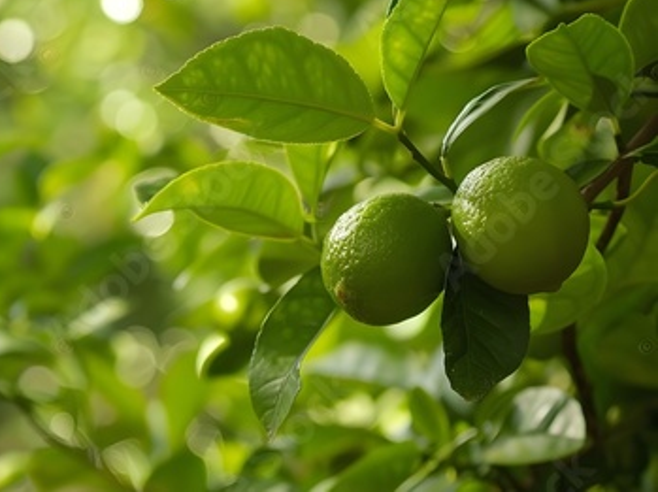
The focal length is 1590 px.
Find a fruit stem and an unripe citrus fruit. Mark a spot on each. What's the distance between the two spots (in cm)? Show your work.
Fruit stem: at (427, 163), depth ≈ 58.8 cm
Unripe citrus fruit: at (521, 225), depth ≈ 53.8 cm
Gap across the image ≈ 3.3 cm
Depth gap = 58.8 − 53.8 = 5.0 cm
Straight-line distance = √(gap across the image² + depth gap²) = √(3.3² + 5.0²) = 6.0 cm
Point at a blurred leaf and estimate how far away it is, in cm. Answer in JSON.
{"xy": [274, 89], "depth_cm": 58.7}
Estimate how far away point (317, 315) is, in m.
0.613
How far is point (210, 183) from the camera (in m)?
0.617
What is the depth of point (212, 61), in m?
0.576
